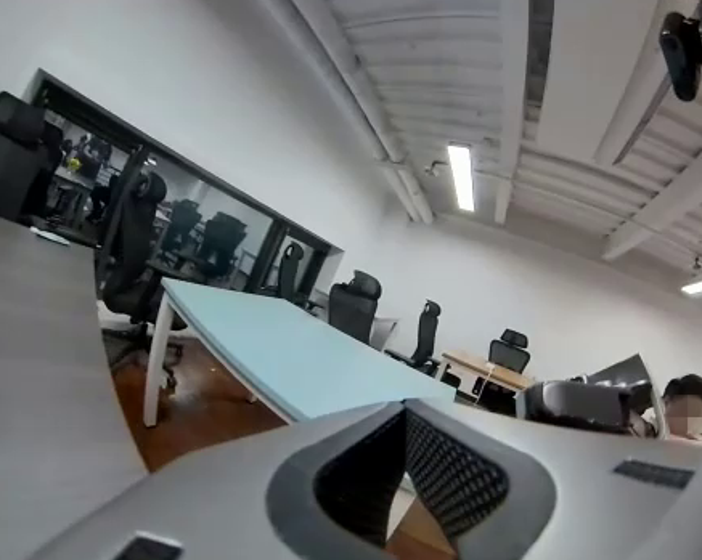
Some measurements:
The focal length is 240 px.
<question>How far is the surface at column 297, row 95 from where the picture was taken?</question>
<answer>1958 millimetres.</answer>
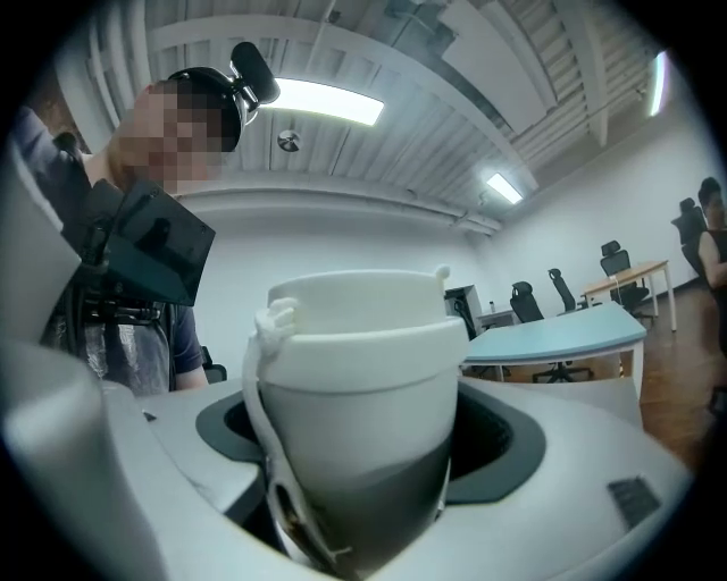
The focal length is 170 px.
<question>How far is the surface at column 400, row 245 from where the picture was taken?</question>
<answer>2526 millimetres.</answer>
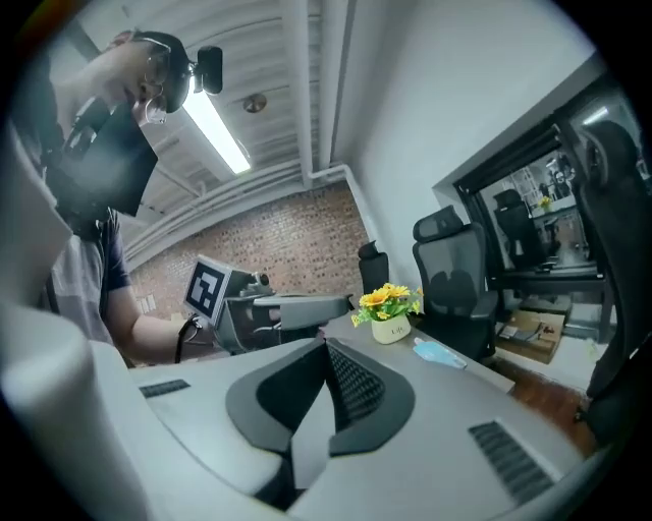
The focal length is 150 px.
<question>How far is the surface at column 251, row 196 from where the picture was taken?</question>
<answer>2195 millimetres.</answer>
